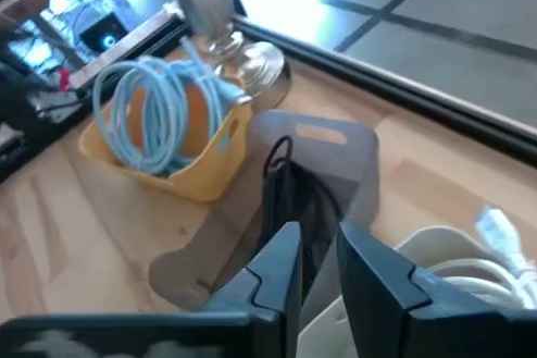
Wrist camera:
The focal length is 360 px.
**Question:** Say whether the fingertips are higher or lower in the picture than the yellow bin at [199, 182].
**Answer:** lower

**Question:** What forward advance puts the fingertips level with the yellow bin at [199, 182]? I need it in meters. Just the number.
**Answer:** 0.251

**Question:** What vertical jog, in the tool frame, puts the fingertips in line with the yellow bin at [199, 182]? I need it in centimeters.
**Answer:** 7.4 down

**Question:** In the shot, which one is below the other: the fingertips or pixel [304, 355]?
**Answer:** pixel [304, 355]

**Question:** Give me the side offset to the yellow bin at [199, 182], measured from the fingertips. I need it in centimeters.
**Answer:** 10.9 to the left

